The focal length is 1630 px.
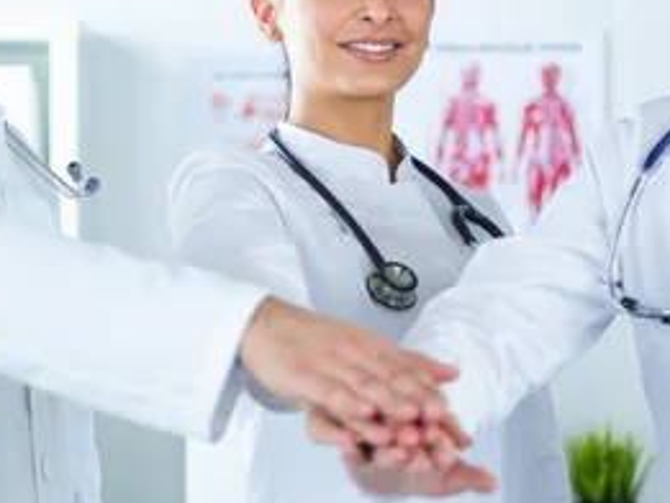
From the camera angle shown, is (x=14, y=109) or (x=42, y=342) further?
(x=14, y=109)

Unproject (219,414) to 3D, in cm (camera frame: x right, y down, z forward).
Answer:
(-10, 14, 140)

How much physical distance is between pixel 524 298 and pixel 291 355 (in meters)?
0.40

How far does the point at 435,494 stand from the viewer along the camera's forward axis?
1522 millimetres

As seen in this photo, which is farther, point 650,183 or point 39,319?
point 650,183

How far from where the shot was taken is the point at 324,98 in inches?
76.4

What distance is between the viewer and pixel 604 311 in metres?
1.78

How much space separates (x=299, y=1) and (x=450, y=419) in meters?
0.65

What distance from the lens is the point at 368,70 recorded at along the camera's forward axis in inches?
74.7

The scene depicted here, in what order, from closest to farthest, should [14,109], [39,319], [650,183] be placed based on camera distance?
[39,319], [650,183], [14,109]

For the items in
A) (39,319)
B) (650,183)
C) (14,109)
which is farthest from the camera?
(14,109)

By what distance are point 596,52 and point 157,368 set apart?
234cm

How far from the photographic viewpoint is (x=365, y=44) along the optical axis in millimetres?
1895

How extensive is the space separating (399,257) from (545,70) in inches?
70.2

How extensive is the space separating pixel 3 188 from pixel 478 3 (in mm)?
1960

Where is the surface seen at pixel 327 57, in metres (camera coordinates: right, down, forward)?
(-0.01, -0.23, 1.91)

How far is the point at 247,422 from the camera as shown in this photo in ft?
6.08

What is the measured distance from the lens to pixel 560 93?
11.7 feet

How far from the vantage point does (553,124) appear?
11.7 feet

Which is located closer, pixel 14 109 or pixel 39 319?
pixel 39 319

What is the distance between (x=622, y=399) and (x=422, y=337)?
6.60 feet

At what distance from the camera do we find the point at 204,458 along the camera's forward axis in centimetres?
321

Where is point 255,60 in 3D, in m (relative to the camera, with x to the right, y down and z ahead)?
(-0.18, -0.42, 3.58)
